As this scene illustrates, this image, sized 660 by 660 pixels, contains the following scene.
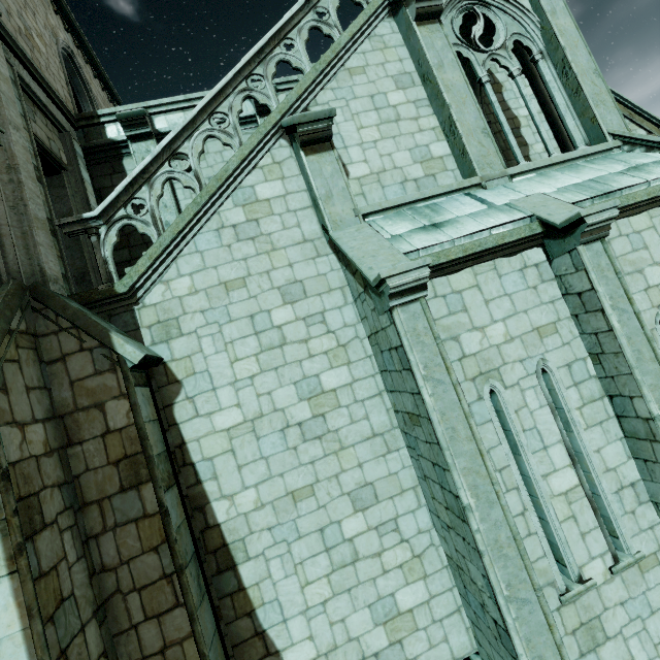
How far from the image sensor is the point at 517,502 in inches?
186

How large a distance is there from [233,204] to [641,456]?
7.72 meters

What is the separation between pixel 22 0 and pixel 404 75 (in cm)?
957

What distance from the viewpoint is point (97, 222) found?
5457 millimetres

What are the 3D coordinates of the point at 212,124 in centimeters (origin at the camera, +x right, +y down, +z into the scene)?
(-216, -380, 610)

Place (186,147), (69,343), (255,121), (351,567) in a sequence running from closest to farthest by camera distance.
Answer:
(69,343)
(351,567)
(186,147)
(255,121)

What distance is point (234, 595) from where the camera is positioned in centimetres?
494

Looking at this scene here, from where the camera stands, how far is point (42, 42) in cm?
849

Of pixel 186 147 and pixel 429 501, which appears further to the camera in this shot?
pixel 186 147

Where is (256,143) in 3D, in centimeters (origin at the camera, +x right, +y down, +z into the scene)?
(-134, -338, 600)

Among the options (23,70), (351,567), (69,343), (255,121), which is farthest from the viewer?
(255,121)

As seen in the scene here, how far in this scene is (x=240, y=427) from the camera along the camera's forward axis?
17.6ft

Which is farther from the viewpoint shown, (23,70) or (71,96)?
(71,96)

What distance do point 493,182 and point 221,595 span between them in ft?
27.5

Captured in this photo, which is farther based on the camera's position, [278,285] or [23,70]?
[23,70]

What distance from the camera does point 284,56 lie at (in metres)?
6.53

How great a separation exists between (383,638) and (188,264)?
677cm

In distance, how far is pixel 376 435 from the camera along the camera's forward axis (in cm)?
562

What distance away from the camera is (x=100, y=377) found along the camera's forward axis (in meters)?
4.54

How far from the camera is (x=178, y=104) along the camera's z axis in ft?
27.9

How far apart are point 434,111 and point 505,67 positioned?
7.56 ft

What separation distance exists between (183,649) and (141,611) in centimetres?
71

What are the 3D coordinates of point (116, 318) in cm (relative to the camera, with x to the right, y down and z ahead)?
(-348, -19, 537)
